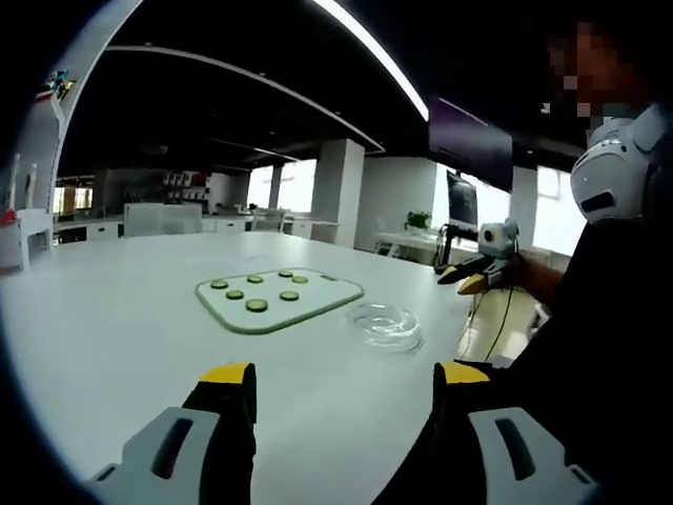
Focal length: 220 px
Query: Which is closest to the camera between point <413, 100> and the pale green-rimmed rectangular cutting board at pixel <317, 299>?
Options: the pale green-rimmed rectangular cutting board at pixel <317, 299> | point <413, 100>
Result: the pale green-rimmed rectangular cutting board at pixel <317, 299>
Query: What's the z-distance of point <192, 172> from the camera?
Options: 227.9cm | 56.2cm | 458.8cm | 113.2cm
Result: 458.8cm
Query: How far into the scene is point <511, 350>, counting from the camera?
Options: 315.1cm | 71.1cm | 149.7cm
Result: 149.7cm
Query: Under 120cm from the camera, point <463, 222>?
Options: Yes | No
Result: Yes
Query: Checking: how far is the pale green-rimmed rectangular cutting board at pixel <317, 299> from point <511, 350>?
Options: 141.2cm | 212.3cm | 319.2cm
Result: 212.3cm
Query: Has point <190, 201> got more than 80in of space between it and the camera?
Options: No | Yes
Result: Yes
